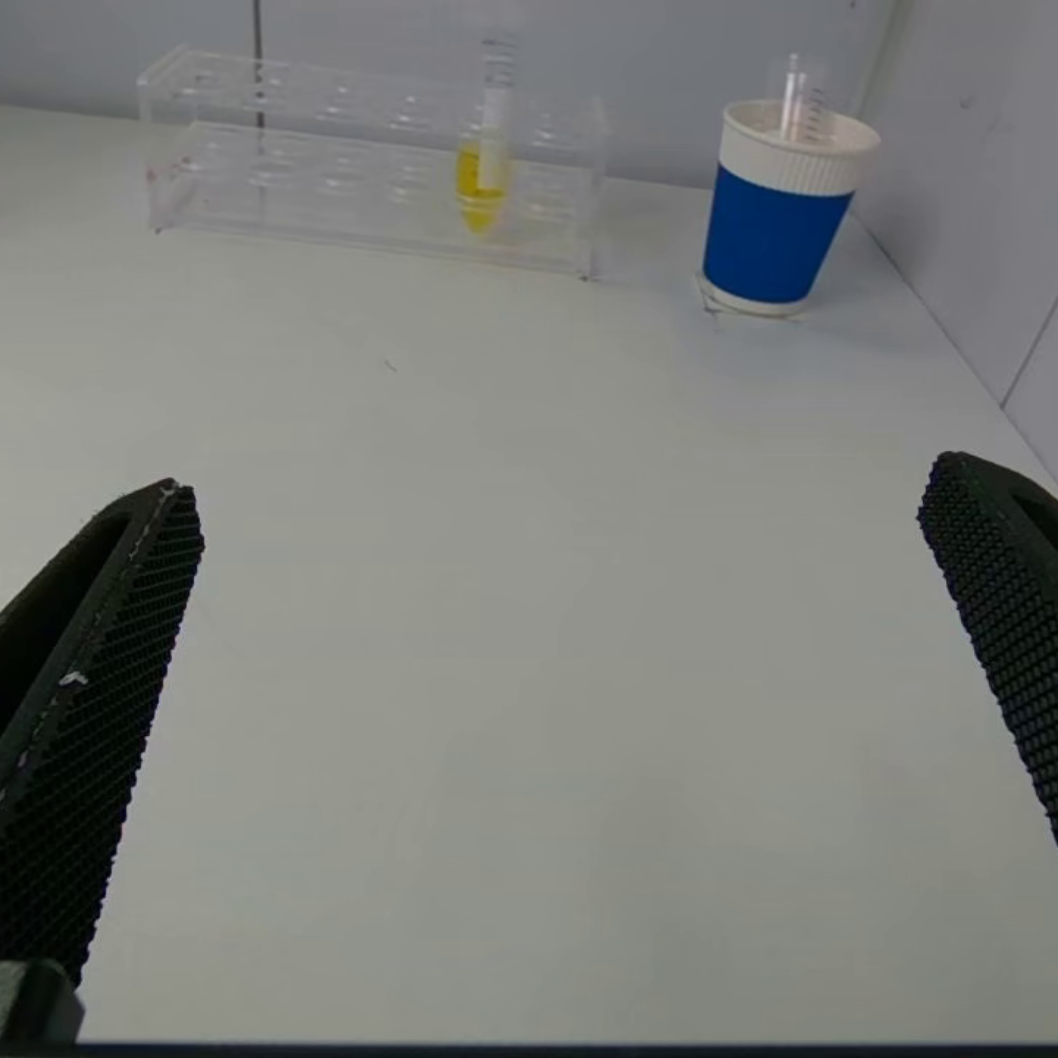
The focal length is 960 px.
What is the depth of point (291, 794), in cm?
24.8
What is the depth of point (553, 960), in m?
0.221
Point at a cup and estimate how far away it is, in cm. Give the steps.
Pixel: (782, 181)
Opposite edges: (773, 315), (800, 141)
Span in pixels = √((800 - 773)² + (315 - 141)²) = 176 px
True span ≈ 8.9 cm
Distance from the camera = focal length · true span / span in pixels = 960 · 8.9 / 176 = 48.5 cm
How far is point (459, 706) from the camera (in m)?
0.278
